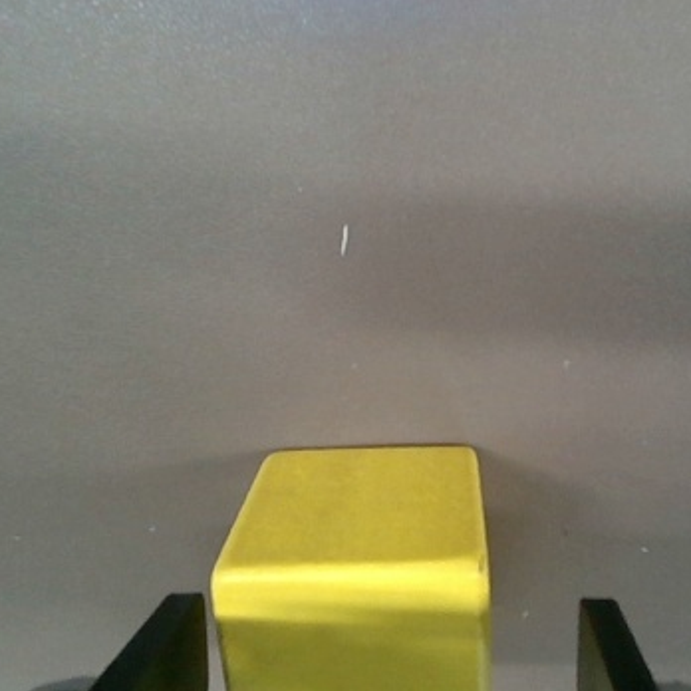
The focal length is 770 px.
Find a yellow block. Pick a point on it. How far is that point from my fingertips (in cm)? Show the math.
Where the fingertips would meet: pixel (399, 628), depth ≈ 16.4 cm
Yellow block: pixel (350, 582), depth ≈ 13.7 cm
Forward = object depth - fingertip depth = 13.7 - 16.4 = -2.7 cm
Right of the fingertips ≈ -0.7 cm
Down from the fingertips ≈ -1.8 cm
Total distance = √(forward² + right² + down²) = √((-2.7)² + (-0.7)² + (-1.8)²) = 3.3 cm
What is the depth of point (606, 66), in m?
0.155
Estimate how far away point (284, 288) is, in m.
0.171
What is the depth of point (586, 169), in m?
0.162
